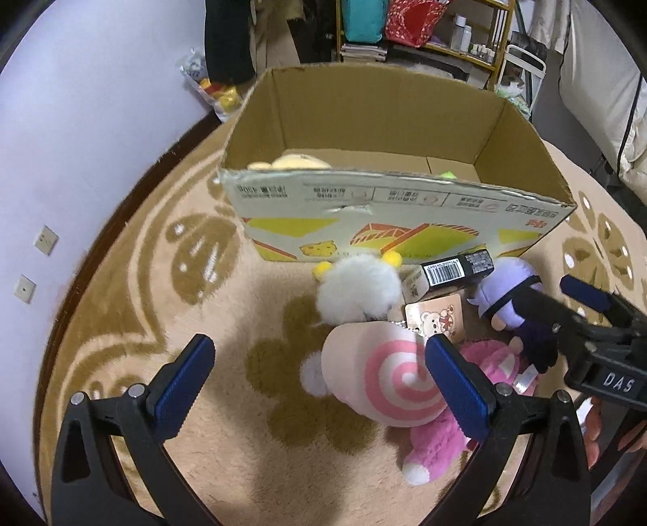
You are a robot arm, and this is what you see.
- the spot at pixel (293, 330) to the spot at pixel (488, 384) depth separation: 12.3 cm
- viewer distance to the spot at pixel (277, 284): 20.2 cm
- the spot at pixel (313, 233) depth (from camera): 16.5 cm
- distance from the spot at pixel (293, 330) to the spot at pixel (277, 284): 4.1 cm
- spatial distance the spot at pixel (336, 256) to the spot at pixel (263, 359): 9.8 cm
- the spot at pixel (313, 233) to the spot at pixel (488, 384) straight line: 13.4 cm
